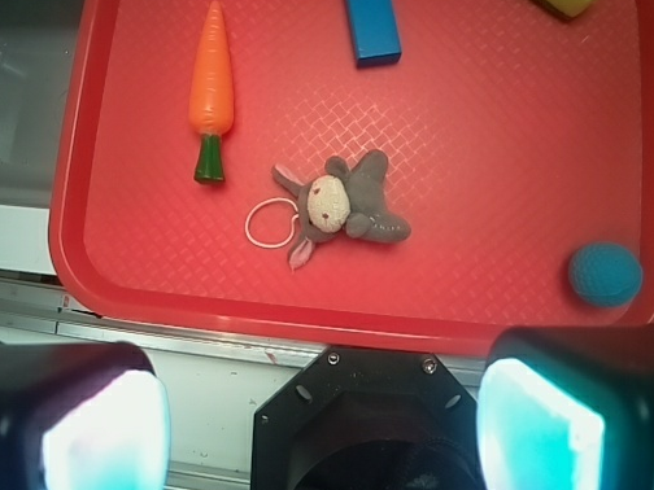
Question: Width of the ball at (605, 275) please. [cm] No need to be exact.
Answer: 4 centimetres.

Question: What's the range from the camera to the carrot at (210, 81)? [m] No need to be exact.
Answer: 0.27 metres.

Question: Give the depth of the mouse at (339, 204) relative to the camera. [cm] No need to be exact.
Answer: 24 centimetres.

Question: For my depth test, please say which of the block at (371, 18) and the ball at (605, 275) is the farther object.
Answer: The block.

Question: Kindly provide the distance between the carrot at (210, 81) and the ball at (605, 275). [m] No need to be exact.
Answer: 0.27 metres.

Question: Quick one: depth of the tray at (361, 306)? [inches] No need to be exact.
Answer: 11 inches.

